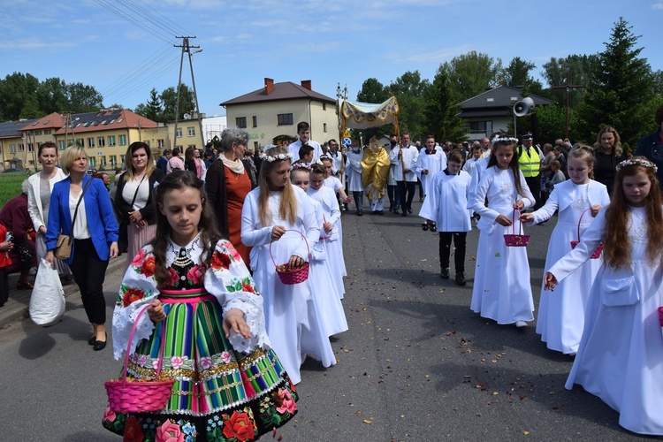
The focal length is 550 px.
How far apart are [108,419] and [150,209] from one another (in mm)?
3987

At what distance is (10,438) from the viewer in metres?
4.05

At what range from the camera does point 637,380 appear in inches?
151

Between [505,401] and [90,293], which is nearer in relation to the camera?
[505,401]

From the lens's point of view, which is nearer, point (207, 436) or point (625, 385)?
point (207, 436)

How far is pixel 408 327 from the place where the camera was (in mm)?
6426

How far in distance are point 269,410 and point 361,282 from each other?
602 centimetres

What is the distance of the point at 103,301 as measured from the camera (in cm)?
607

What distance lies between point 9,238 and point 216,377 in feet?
18.4

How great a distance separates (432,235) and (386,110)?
9988mm

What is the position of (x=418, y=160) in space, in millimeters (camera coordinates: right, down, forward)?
(2564, -1783, 16172)

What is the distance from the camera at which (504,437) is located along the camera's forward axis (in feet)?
12.7

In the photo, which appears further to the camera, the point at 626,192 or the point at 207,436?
the point at 626,192

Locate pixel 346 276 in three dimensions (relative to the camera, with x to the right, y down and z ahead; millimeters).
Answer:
(261, 931, 9258)

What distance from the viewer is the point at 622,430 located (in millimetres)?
3873

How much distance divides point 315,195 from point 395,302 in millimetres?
1827

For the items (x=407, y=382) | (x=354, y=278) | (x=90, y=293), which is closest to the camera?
(x=407, y=382)

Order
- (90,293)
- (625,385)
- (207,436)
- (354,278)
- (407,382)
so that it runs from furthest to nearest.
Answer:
1. (354,278)
2. (90,293)
3. (407,382)
4. (625,385)
5. (207,436)

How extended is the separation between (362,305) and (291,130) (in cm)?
6493

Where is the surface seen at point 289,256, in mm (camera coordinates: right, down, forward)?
(-375, 320, 4910)

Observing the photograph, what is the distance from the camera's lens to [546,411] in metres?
4.23

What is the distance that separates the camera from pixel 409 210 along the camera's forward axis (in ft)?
56.9

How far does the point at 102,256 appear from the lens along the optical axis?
5961 millimetres
